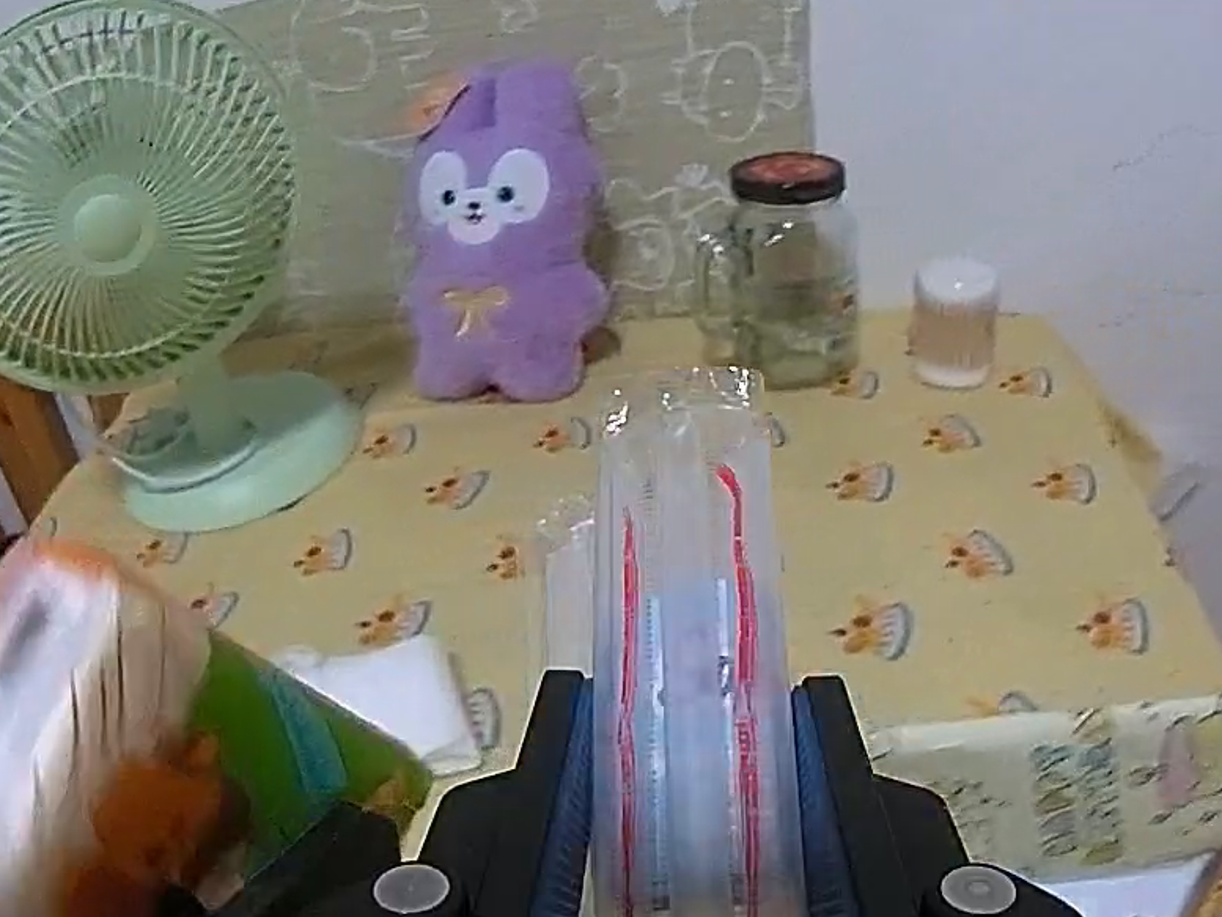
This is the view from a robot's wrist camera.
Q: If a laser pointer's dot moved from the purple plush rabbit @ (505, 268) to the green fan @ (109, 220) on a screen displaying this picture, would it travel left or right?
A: left
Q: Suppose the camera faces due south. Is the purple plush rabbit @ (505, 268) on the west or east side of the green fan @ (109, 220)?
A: west
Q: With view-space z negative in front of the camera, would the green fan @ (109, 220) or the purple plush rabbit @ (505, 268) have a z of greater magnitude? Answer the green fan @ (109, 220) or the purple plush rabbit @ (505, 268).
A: the purple plush rabbit
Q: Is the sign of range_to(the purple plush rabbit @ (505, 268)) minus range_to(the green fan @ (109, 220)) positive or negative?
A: positive
